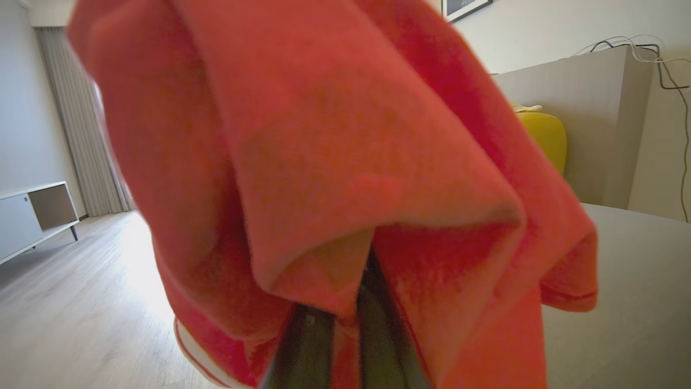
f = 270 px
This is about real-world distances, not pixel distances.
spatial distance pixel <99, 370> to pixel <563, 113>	1.889 meters
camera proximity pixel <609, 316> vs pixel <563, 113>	pixel <609, 316>
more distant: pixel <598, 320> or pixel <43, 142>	pixel <43, 142>
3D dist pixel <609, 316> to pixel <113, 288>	1.826 meters
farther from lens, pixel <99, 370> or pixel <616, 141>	pixel <616, 141>
